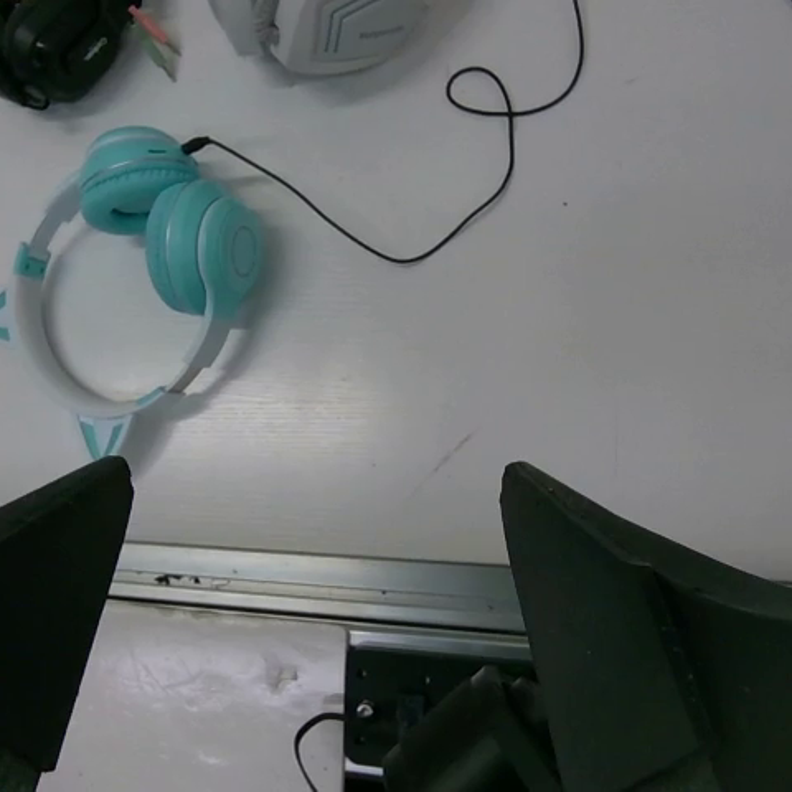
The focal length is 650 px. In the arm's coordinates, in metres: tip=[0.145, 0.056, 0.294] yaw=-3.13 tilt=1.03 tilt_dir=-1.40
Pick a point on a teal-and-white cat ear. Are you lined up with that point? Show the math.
Teal-and-white cat ear: at (104, 436)
Spot straight below the gripper: (442, 479)
Offset right in the image: about -0.232 m
Offset up in the image: about 0.029 m
Image right, in the arm's axes = (cos(yaw), sin(yaw)) = (cos(-3.13), sin(-3.13)) = (-1.000, -0.012)
Image up, in the arm's axes = (-sin(yaw), cos(yaw)) = (0.012, -1.000)
Move = offset right * image right + offset up * image up = -0.232 * (-1.000, -0.012) + 0.029 * (0.012, -1.000) = (0.232, -0.026) m
Target = tip + move = (0.145, 0.056) + (0.232, -0.026) = (0.377, 0.030) m
Length of the move = sqrt(0.232^2 + (-0.026)^2) = 0.233 m
Lined up (within 0.02 m)? 0.233 >= 0.02, so no
